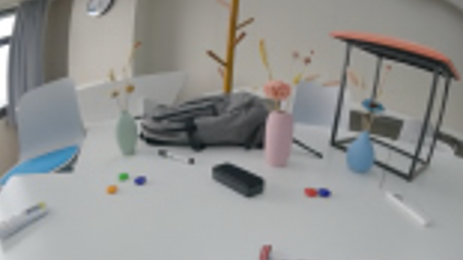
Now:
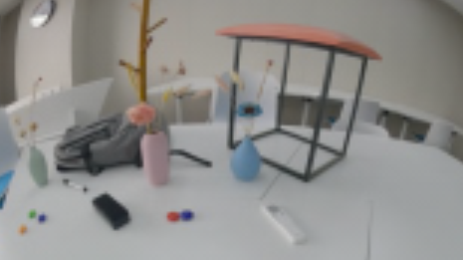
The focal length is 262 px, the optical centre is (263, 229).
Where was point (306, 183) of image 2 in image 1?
[409, 182]
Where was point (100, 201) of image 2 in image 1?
[224, 169]
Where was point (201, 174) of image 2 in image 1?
[316, 163]
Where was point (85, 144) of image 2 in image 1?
[188, 118]
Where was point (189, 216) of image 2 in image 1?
[327, 193]
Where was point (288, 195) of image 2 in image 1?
[400, 189]
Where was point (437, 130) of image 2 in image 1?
out of view
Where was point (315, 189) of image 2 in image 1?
[417, 188]
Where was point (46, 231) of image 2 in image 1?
[148, 193]
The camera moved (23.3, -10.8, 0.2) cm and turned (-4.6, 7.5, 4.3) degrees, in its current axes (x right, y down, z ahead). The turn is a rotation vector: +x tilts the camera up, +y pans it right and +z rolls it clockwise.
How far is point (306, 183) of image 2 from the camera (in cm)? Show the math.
Match in image 1: (409, 182)
Lens distortion: too large to triangulate
Depth: about 79.6 cm
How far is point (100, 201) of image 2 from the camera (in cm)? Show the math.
Match in image 1: (224, 169)
Lens distortion: too large to triangulate
Depth: about 56.4 cm
